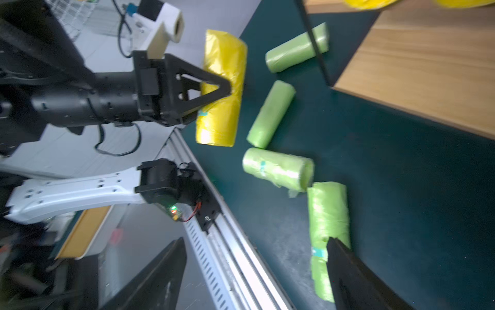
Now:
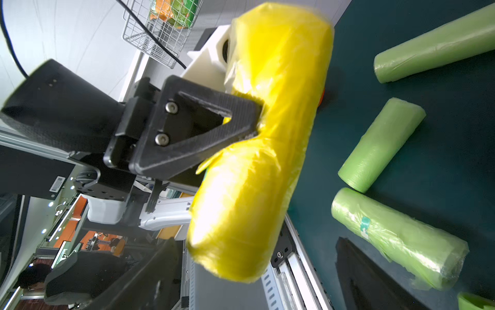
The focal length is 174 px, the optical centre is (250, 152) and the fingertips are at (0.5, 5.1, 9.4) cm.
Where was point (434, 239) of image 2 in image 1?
[296, 160]
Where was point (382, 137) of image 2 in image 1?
[272, 107]
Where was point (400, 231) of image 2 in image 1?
[280, 162]
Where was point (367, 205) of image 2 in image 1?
[264, 153]
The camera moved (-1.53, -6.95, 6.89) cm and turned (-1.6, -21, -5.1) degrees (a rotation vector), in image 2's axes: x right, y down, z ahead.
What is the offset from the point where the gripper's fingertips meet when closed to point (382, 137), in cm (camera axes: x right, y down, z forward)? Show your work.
In image 1: (272, 107)
Lens distortion: small, but non-square pixels can throw off triangulation
Depth ≈ 26.4 cm
Right of the camera ≈ 20.2 cm
Down from the camera ≈ -2.2 cm
Offset = (right, down, depth) - fingertips = (20.2, -2.2, 26.4) - (0.5, 5.1, 9.4) = (19.7, -7.3, 17.0) cm
Between the fingers? no
